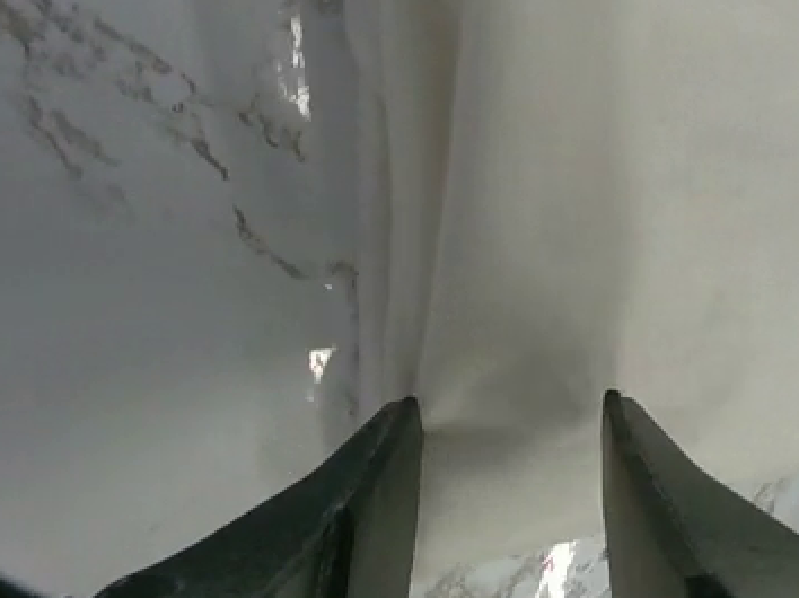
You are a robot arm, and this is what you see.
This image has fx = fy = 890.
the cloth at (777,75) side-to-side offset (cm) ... right: 5.0
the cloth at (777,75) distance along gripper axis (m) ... 0.055
